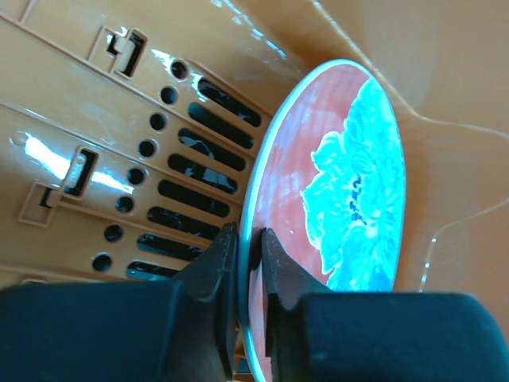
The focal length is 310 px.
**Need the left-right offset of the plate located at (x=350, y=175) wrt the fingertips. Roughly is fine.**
3 in to the right

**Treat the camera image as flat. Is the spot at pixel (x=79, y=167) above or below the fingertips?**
above

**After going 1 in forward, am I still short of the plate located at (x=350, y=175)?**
yep

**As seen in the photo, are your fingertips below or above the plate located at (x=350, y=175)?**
below

